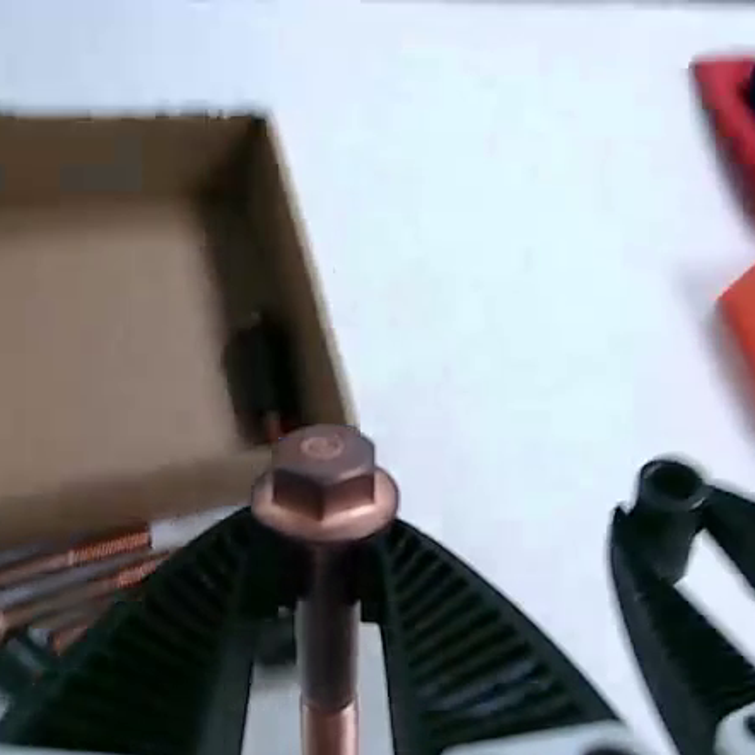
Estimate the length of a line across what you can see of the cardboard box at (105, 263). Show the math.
Physical size ≈ 16.6 cm
Endpoints: (93, 118), (129, 522)
Apparent size = sqrt((129 - 93)^2 + (522 - 118)^2) = 406 px
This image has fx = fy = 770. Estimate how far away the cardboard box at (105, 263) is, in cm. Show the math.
Depth = focal length * physical size / apparent size = 770 * 16.6 / 406 = 31.5 cm
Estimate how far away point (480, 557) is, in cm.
32.8
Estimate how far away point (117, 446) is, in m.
0.31
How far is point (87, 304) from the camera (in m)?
0.34
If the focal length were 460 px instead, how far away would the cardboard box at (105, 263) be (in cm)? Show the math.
Depth = focal length * physical size / apparent size = 460 * 16.6 / 406 = 18.8 cm
